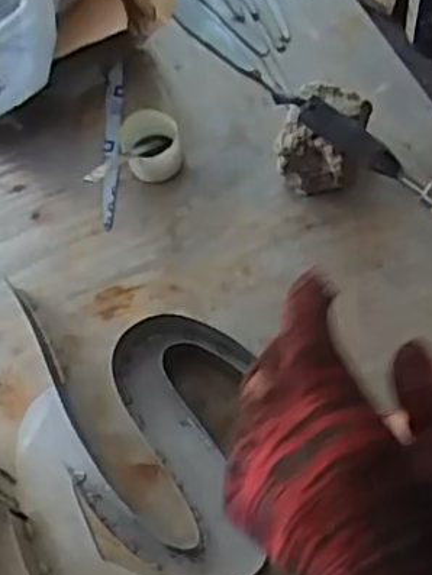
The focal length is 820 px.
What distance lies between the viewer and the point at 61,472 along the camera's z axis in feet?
2.779

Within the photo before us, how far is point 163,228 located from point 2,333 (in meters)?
0.218

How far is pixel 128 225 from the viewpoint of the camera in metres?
0.972

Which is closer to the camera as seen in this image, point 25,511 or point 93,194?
point 25,511

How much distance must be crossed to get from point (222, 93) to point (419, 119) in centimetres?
25.3

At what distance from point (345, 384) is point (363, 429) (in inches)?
0.77

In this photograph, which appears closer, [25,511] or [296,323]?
[296,323]

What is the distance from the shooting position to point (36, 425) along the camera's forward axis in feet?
2.851

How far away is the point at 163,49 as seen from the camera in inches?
42.13

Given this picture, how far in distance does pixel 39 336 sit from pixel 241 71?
414mm

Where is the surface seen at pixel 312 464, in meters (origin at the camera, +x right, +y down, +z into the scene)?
(0.035, 0.065, 0.294)

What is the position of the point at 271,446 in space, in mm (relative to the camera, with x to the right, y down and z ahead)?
(22, 62, 314)

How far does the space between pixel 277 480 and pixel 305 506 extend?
18 mm

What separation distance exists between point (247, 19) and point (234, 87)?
10.4cm

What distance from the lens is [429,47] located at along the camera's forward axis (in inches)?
71.48

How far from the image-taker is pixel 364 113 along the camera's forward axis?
941 mm

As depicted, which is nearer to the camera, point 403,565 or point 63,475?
point 403,565

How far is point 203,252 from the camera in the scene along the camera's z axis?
93.6 cm

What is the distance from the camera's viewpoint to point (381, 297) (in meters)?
0.883

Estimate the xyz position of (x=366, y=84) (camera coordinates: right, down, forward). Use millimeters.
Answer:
(187, -250, 1030)

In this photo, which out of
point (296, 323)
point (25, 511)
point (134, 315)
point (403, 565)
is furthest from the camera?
point (134, 315)

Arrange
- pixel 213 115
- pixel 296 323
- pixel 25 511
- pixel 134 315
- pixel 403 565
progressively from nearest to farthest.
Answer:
pixel 403 565 → pixel 296 323 → pixel 25 511 → pixel 134 315 → pixel 213 115

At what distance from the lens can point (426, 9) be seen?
68.51 inches
